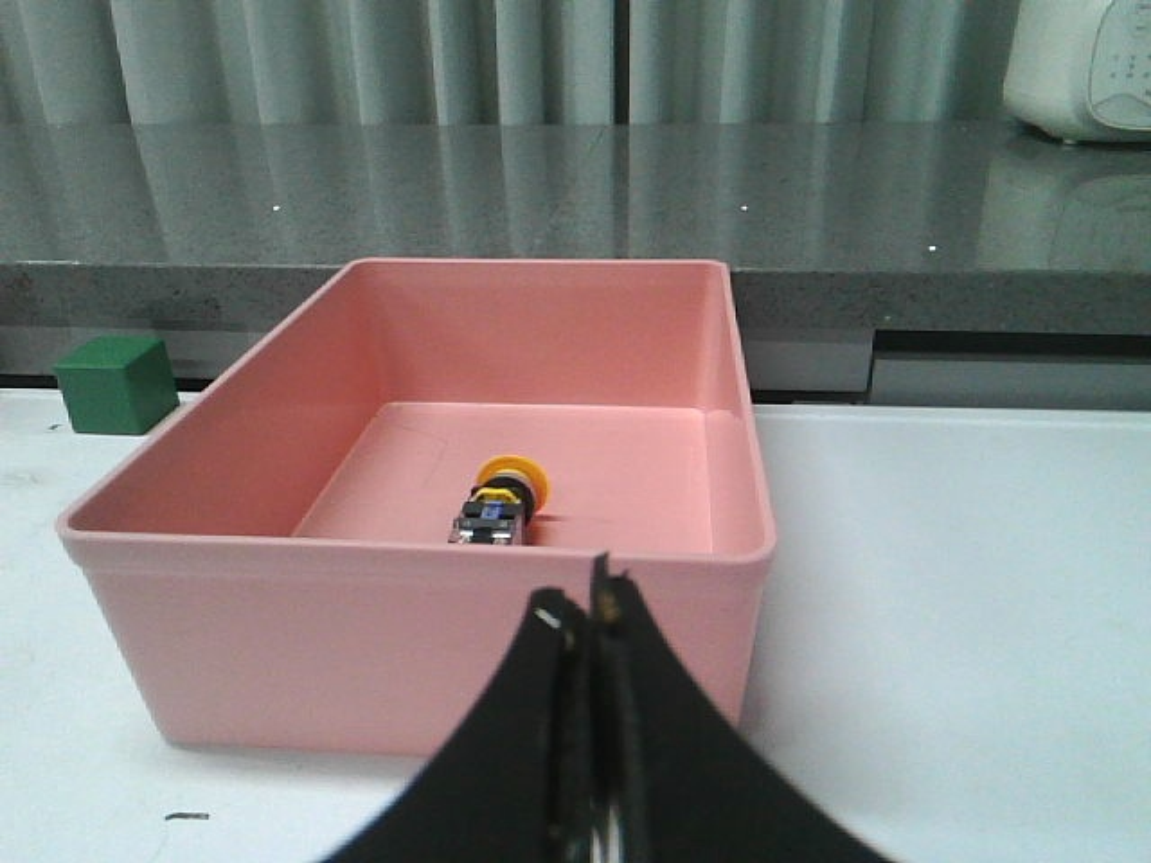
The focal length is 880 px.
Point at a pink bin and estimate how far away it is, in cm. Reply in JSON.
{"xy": [538, 274], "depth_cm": 55.6}
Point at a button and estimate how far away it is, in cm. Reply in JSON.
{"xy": [500, 500], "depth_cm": 42.0}
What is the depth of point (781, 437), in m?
0.552
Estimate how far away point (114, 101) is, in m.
1.240
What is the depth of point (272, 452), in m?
0.447
